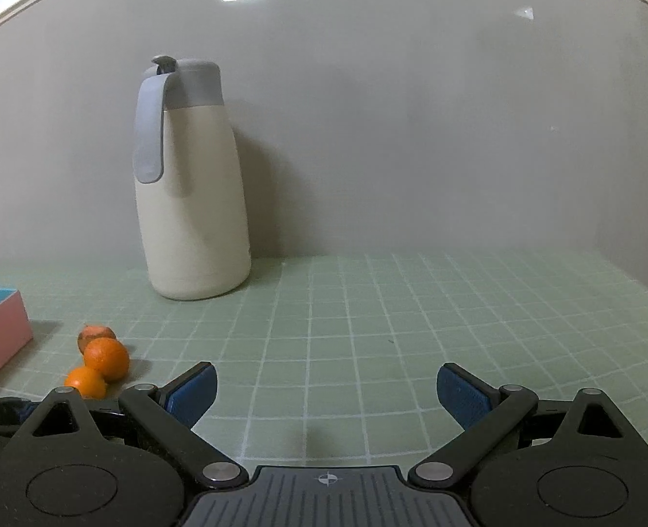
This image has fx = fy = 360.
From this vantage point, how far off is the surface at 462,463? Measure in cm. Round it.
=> The camera depth at the surface at 462,463 is 6 cm.
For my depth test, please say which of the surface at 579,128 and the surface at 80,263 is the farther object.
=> Comparing how far the surface at 579,128 and the surface at 80,263 are from the camera, the farther is the surface at 80,263.
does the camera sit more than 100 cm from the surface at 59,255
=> Nope.
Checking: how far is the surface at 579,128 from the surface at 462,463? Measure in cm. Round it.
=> A string stretched from the surface at 579,128 to the surface at 462,463 would measure 62 cm.
